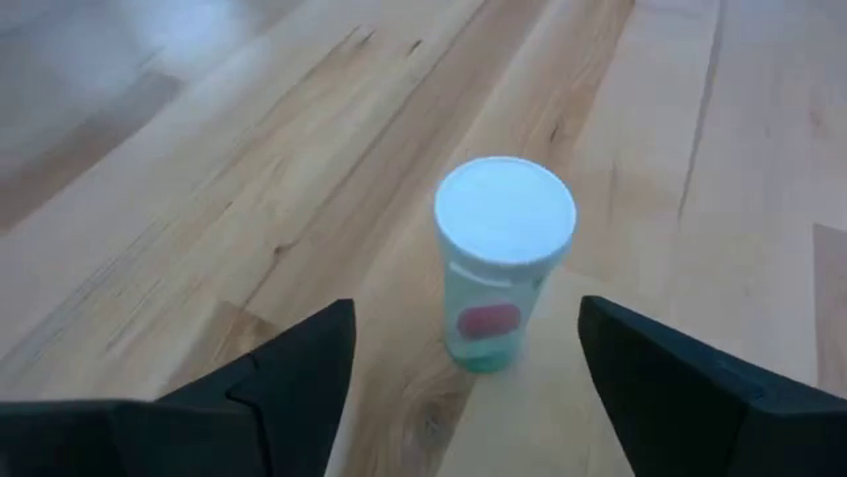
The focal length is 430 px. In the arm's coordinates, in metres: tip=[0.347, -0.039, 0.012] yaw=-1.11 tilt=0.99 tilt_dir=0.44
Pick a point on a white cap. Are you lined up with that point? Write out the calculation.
White cap: at (504, 200)
Going straight down, the gripper lands at: (467, 317)
Error right in the picture ≈ 0.004 m
Error up in the picture ≈ 0.006 m
Picture right, in the arm's axes = (cos(yaw), sin(yaw)) = (cos(-1.11), sin(-1.11)) = (0.445, -0.896)
Picture up, in the arm's axes = (-sin(yaw), cos(yaw)) = (0.896, 0.445)
Move = error right × picture right + error up × picture up = 0.004 × (0.445, -0.896) + 0.006 × (0.896, 0.445) = (0.007, -0.001) m
Target = tip + move = (0.347, -0.039) + (0.007, -0.001) = (0.354, -0.040) m
Distance to move = √(0.007² + (-0.001)²) = 0.007 m
Lined up (within 0.02 m)? 0.007 < 0.02, so yes
